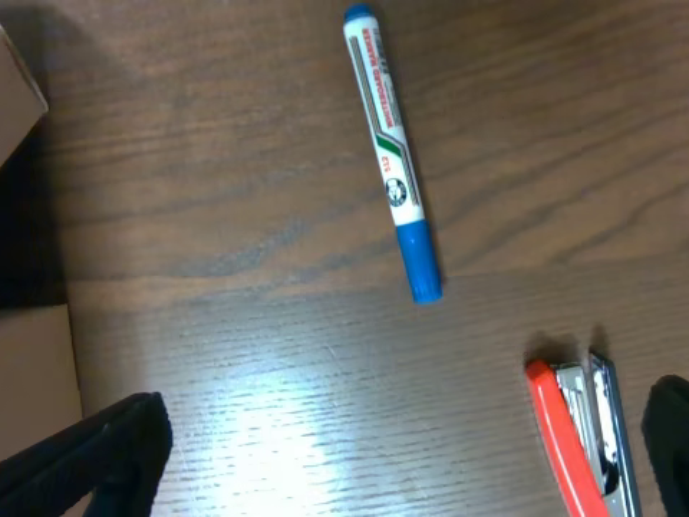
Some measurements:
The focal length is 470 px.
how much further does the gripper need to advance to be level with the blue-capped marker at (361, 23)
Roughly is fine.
The blue-capped marker at (361, 23) is 6 in ahead.
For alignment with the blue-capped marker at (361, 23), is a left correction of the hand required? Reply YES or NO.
YES
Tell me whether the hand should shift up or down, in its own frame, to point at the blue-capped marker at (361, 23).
Move the gripper up.
